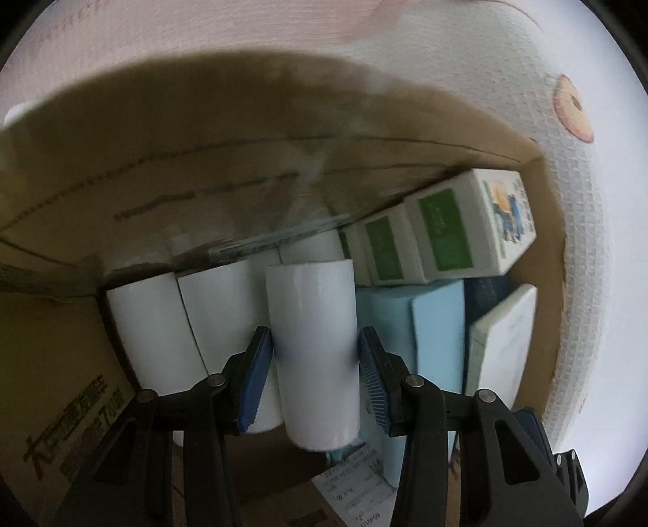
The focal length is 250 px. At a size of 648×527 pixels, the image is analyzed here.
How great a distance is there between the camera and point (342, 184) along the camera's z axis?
0.282ft

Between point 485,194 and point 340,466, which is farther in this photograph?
point 340,466

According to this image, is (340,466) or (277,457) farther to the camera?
(277,457)

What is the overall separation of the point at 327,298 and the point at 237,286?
0.057 m

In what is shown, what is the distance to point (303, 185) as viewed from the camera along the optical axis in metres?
0.076

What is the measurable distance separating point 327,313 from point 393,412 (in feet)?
0.153

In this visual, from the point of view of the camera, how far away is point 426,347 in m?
0.121

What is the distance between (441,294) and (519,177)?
10.7 centimetres

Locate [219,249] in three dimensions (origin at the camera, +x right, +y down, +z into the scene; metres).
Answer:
(-0.048, -0.010, 0.114)

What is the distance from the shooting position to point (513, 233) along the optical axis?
0.335ft

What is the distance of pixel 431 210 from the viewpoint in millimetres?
118

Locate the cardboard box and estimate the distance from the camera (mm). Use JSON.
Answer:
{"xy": [243, 162], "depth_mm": 50}

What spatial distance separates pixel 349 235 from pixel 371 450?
0.597ft

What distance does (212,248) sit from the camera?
10.8 centimetres

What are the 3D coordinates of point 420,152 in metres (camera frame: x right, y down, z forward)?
(0.035, -0.040, 0.074)

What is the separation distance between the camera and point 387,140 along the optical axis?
6.1cm

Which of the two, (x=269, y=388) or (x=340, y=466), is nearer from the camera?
(x=269, y=388)

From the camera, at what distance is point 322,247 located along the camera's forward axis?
0.169 m

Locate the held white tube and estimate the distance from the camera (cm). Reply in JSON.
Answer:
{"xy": [314, 349], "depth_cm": 9.7}
